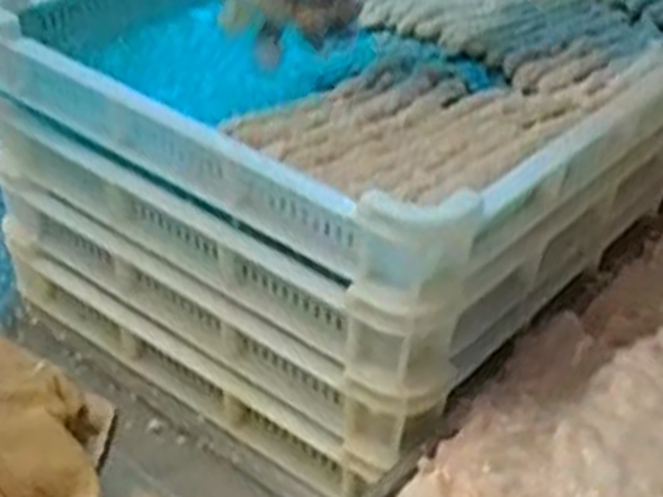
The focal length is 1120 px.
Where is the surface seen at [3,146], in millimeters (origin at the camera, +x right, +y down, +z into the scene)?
(-237, -74, 801)

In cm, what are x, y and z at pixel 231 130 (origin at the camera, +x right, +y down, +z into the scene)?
(-6.4, -7.5, 70.6)

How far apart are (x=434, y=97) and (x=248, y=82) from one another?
13.0cm

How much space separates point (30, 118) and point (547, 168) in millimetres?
365

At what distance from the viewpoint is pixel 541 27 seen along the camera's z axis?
87.4cm

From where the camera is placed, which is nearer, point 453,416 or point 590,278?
point 453,416

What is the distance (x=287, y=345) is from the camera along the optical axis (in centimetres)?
69.4

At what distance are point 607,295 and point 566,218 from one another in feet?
0.333

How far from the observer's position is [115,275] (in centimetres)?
79.6

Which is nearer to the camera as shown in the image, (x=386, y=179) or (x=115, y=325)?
(x=386, y=179)

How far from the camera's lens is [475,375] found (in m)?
0.694

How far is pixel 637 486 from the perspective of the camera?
61.0cm

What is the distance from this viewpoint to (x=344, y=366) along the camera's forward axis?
659mm

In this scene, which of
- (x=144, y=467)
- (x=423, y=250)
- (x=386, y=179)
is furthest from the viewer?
(x=144, y=467)

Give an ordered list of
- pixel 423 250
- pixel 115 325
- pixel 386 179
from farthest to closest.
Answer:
pixel 115 325, pixel 386 179, pixel 423 250

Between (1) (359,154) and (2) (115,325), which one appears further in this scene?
(2) (115,325)

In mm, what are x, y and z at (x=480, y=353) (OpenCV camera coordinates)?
(91, 64, 689)

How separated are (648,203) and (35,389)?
469mm

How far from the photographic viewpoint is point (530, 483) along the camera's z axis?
620 mm

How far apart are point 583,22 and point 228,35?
301 mm

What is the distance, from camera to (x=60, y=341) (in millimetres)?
870

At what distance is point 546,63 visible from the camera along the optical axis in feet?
2.706
